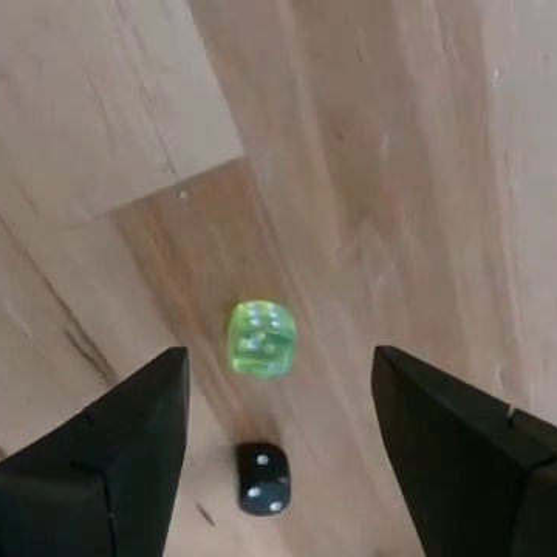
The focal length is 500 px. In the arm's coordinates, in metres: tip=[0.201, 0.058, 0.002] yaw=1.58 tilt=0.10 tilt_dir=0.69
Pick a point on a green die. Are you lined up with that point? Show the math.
Green die: at (260, 339)
Where the gripper would land: (283, 337)
Gap right in the image ≈ -0.005 m
Gap up in the image ≈ 0.000 m
Image right, in the arm's axes = (cos(yaw), sin(yaw)) = (cos(1.58), sin(1.58)) = (-0.009, 1.000)
Image up, in the arm's axes = (-sin(yaw), cos(yaw)) = (-1.000, -0.009)
Move = gap right × image right + gap up × image up = -0.005 × (-0.009, 1.000) + 0.000 × (-1.000, -0.009) = (0.000, -0.005) m
Target = tip + move = (0.201, 0.058) + (0.000, -0.005) = (0.201, 0.053) m
Length of the move = √(0.000² + (-0.005)²) = 0.005 m
Lined up (within 0.02 m)? 0.005 < 0.02, so yes
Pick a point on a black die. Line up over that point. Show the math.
Black die: at (262, 478)
Where the gripper would land: (283, 337)
Gap right in the image ≈ -0.003 m
Gap up in the image ≈ -0.044 m
Image right, in the arm's axes = (cos(yaw), sin(yaw)) = (cos(1.58), sin(1.58)) = (-0.009, 1.000)
Image up, in the arm's axes = (-sin(yaw), cos(yaw)) = (-1.000, -0.009)
Move = gap right × image right + gap up × image up = -0.003 × (-0.009, 1.000) + (-0.044) × (-1.000, -0.009) = (0.044, -0.003) m
Target = tip + move = (0.201, 0.058) + (0.044, -0.003) = (0.245, 0.055) m
Length of the move = √(0.044² + (-0.003)²) = 0.044 m
Lined up before moving (within 0.02 m)? 0.044 ≥ 0.02, so no
